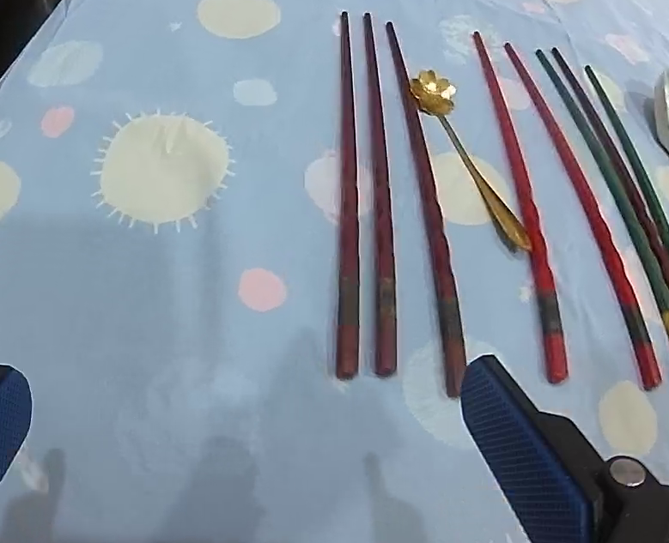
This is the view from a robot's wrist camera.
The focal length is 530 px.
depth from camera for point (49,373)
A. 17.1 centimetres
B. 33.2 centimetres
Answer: A
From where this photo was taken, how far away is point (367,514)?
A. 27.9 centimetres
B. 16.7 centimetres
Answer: B
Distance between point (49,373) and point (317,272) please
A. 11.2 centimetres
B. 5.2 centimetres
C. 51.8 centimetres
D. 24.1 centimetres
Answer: A
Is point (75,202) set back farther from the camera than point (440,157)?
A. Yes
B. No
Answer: B
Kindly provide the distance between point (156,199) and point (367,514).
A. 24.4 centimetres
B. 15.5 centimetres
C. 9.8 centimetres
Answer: B
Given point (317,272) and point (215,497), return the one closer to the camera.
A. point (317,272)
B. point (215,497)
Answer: B
